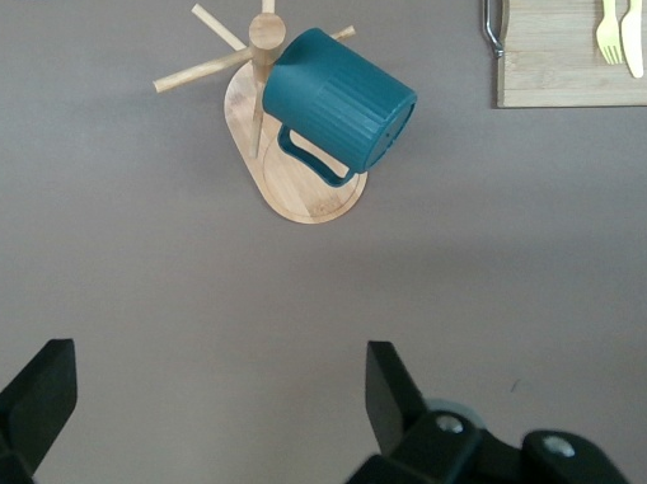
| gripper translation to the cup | 6.6 cm to the right, 11.0 cm up, 20.8 cm forward |
